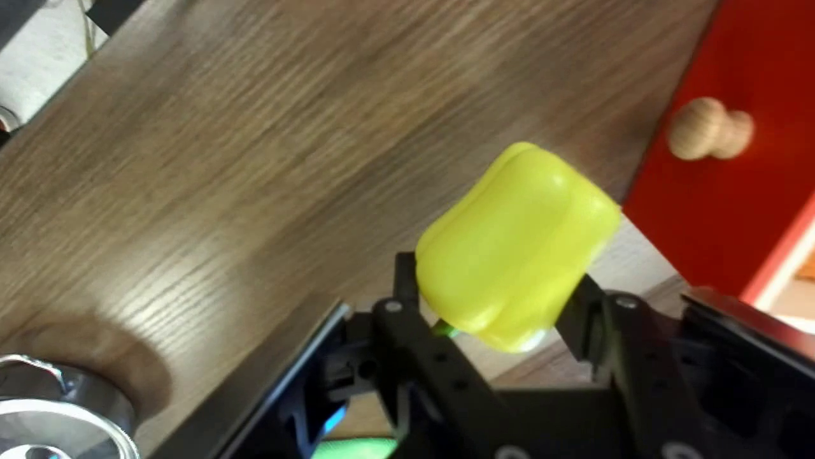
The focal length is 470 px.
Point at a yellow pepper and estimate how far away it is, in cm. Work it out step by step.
Location: (515, 249)
Edge pixels: (450, 208), (569, 298)
Span in the image = √((569 - 450)² + (298 - 208)²) = 149 px
True span ≈ 4.8 cm
Distance = focal length × true span / span in the image = 470 × 4.8 / 149 = 15.1 cm
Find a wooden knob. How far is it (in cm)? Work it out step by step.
Location: (709, 128)
Edge pixels: (709, 97), (711, 156)
Span in the image = √((711 - 709)² + (156 - 97)²) = 59 px
True span ≈ 2.2 cm
Distance = focal length × true span / span in the image = 470 × 2.2 / 59 = 17.5 cm
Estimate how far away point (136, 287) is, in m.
0.244
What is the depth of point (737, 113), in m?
0.175
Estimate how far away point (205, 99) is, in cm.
19.9
